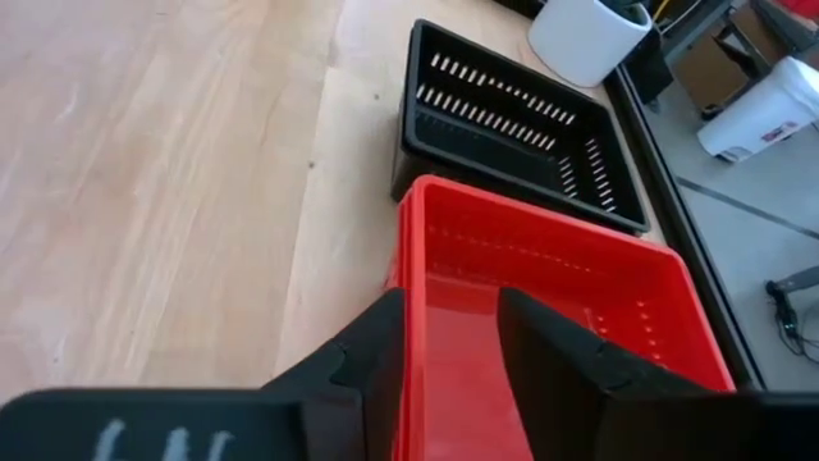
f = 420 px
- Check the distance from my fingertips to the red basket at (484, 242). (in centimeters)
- 9.5 cm.
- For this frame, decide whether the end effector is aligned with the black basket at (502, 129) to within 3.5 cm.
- Nope.
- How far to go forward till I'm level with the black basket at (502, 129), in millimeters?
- 217 mm.
